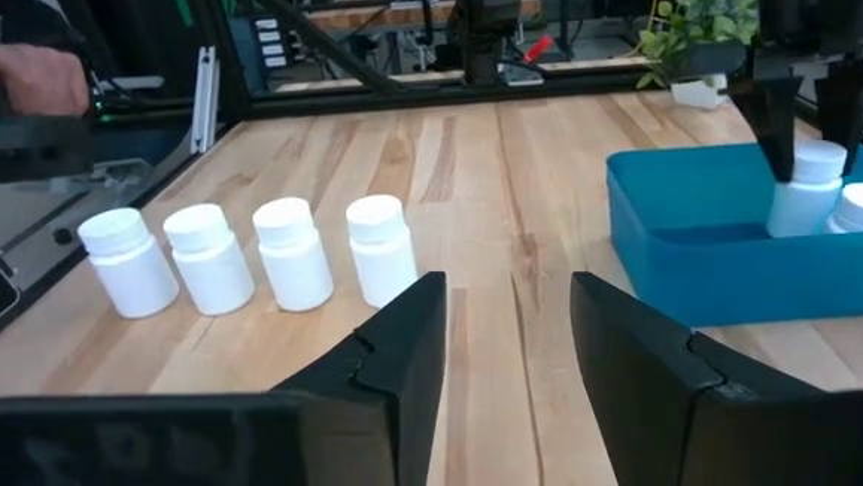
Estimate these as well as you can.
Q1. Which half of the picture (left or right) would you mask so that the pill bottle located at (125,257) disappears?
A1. Left.

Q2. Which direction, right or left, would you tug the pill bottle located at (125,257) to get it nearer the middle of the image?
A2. Right.

